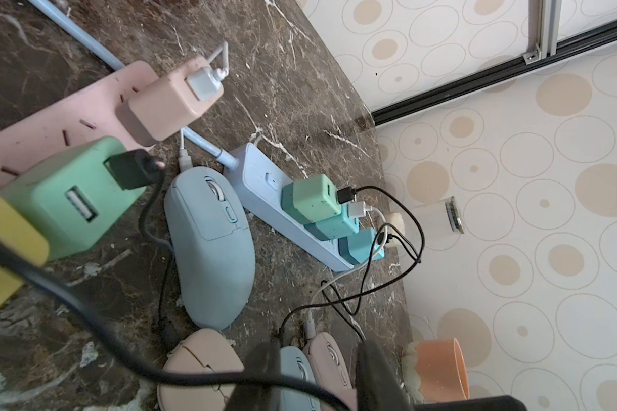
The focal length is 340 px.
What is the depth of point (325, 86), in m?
0.627
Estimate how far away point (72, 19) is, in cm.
21.3
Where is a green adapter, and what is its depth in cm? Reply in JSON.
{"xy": [68, 196], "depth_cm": 11.4}
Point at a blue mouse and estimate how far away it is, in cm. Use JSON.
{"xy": [203, 207], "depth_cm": 23.1}
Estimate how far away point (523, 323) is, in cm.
67.9
